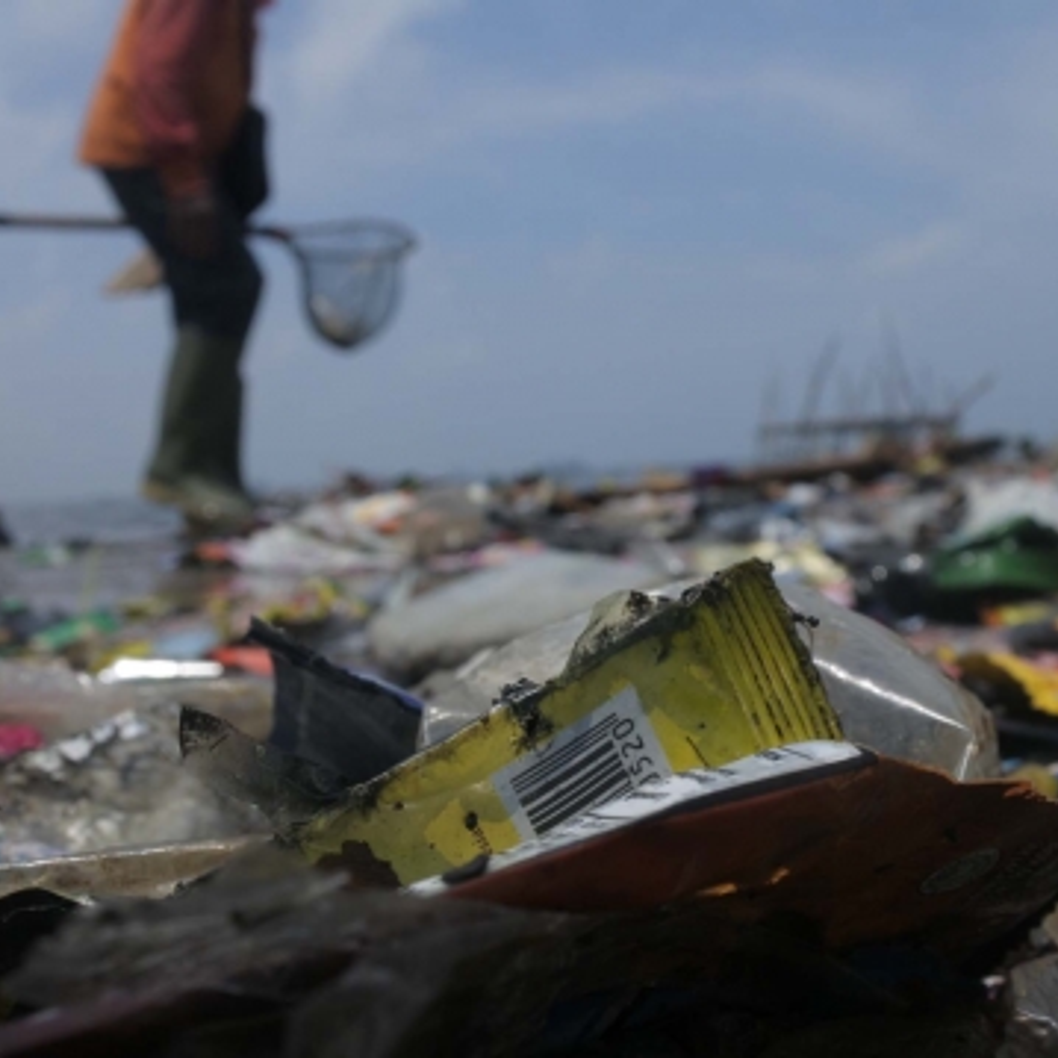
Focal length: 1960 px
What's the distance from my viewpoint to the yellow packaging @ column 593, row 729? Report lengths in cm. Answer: 48.6 centimeters
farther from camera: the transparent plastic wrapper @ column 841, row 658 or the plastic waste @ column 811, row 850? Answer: the transparent plastic wrapper
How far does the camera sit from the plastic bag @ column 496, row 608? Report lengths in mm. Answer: 916 millimeters
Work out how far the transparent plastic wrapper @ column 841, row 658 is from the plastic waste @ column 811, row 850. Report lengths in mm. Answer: 118 millimeters
